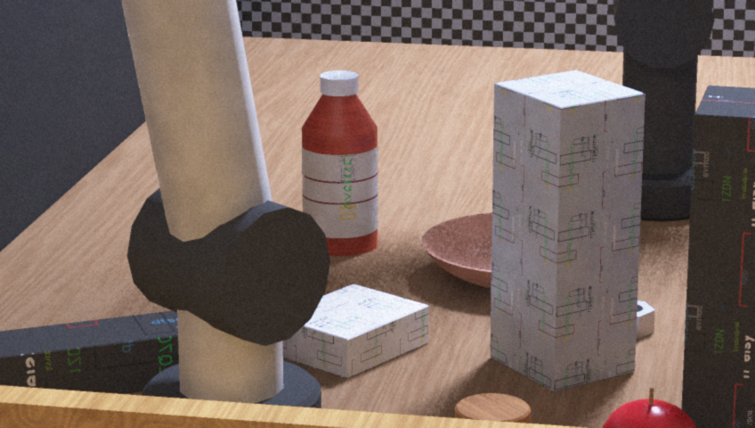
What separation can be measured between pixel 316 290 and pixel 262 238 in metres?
0.060

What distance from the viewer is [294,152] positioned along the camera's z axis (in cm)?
196.6

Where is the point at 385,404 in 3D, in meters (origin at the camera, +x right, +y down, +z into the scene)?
(0.006, 0.124, 1.399)

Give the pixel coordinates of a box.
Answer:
[565, 227]

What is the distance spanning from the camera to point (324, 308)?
1.490 metres

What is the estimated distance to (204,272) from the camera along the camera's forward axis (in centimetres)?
126.4

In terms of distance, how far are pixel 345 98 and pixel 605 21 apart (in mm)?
734

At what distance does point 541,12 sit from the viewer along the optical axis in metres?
2.345

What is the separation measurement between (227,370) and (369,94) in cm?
89.7

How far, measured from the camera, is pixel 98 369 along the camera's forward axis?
4.610ft

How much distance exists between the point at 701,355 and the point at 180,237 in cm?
32.4

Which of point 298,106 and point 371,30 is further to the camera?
point 371,30

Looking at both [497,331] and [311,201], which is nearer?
[497,331]

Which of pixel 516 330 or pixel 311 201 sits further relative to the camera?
pixel 311 201

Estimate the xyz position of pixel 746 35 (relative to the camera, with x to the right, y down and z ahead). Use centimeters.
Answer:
(39.8, -19.2, 231.1)

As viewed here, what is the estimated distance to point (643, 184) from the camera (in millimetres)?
1759

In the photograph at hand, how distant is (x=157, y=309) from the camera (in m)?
1.570

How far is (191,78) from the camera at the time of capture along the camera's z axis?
4.030 feet
